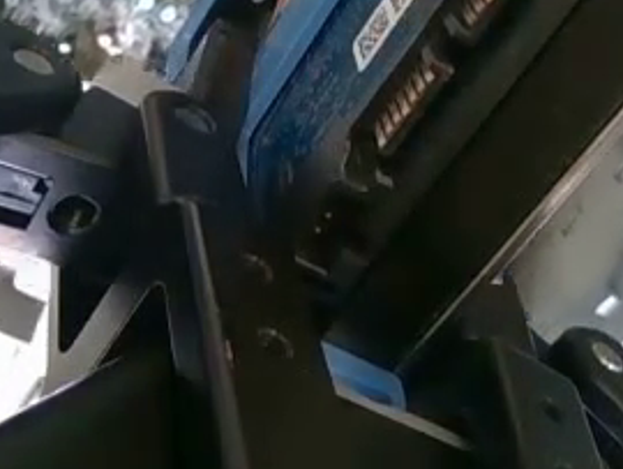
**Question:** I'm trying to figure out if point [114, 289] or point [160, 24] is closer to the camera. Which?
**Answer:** Of point [114, 289] and point [160, 24], nearest the camera position is point [114, 289].

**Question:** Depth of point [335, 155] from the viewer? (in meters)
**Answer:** The range from the camera to point [335, 155] is 0.102 meters.

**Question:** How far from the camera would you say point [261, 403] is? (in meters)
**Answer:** The camera is separated from point [261, 403] by 0.074 meters.

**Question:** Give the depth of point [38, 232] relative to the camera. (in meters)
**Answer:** Point [38, 232] appears at a camera distance of 0.102 meters.

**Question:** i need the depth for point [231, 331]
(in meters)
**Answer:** Point [231, 331] has a depth from the camera of 0.079 meters.

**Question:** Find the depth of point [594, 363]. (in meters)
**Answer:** Point [594, 363] is at a depth of 0.115 meters.

